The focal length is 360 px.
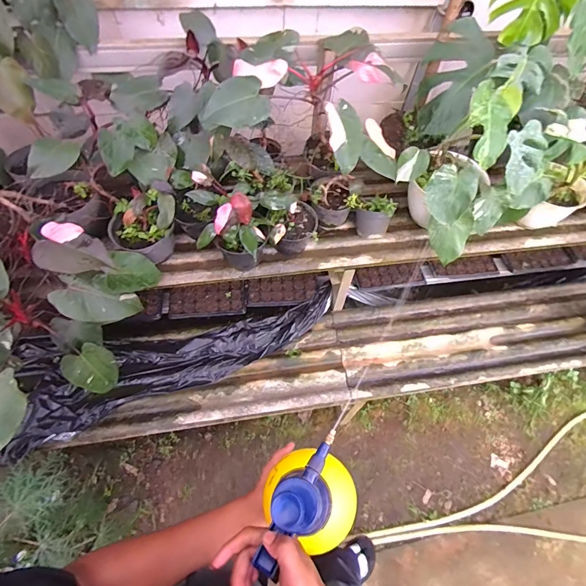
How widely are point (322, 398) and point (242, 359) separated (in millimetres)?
309

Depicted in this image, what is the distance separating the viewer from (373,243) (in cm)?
118.3

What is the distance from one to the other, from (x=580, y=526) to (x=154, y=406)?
170.0 centimetres

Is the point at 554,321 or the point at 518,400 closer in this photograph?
the point at 554,321

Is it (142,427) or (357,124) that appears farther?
(142,427)

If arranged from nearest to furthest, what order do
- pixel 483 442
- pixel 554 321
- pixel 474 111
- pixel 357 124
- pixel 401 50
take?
pixel 474 111
pixel 357 124
pixel 401 50
pixel 554 321
pixel 483 442

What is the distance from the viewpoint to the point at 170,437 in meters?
1.523

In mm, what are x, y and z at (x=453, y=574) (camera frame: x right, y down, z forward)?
(575, 1011, 1282)

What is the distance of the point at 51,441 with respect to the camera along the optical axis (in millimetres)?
1108

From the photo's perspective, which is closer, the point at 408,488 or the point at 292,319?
the point at 292,319

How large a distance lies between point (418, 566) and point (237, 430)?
2.757 feet

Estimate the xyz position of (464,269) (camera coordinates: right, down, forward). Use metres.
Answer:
(0.699, -0.095, 1.453)

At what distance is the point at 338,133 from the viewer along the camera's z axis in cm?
87.8

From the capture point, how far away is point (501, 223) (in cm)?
127.6

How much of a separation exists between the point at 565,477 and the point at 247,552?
169.1 cm

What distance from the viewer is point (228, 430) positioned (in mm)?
1529

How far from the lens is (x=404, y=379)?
1259 millimetres

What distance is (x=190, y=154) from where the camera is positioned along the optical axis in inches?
42.77

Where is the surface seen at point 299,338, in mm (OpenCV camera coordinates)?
(23, 164, 1292)

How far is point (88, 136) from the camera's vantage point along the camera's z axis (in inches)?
36.32

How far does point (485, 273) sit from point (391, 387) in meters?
0.650

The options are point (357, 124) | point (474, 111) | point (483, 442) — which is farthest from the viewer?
point (483, 442)

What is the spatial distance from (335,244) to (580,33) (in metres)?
0.859
